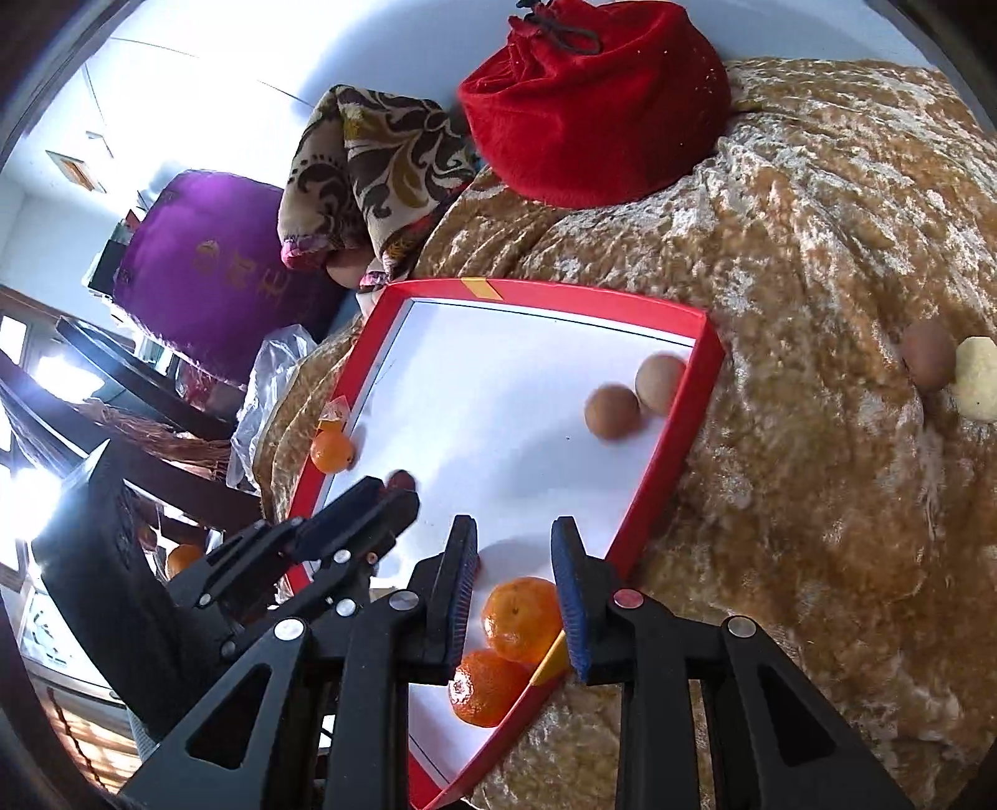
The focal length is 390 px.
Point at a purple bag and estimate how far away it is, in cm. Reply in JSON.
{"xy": [202, 276], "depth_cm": 31.5}
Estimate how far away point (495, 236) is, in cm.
24.0
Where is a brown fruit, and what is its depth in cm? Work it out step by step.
Pixel: (610, 409)
Edges: (609, 384), (615, 439)
Size in pixels = √((615 - 609)² + (439 - 384)²) = 55 px
Real size ≈ 2.1 cm
Depth = focal length · real size / size in pixels = 390 · 2.1 / 55 = 14.9 cm
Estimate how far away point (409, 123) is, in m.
0.271
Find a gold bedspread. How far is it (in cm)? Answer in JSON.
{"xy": [832, 507], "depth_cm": 9.0}
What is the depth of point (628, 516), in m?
0.109
